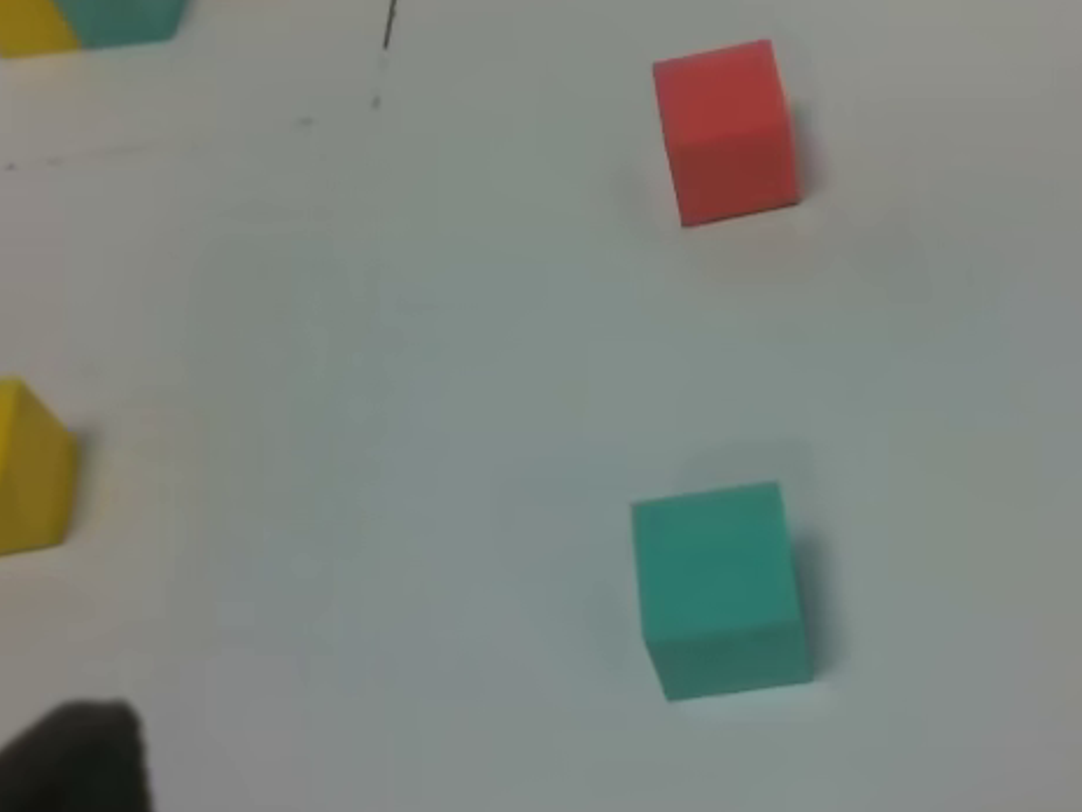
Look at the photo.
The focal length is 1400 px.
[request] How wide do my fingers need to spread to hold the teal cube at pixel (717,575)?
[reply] 0.039 m
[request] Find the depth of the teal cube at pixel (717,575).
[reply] 0.352 m
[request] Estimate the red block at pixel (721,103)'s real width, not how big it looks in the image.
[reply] 0.039 m
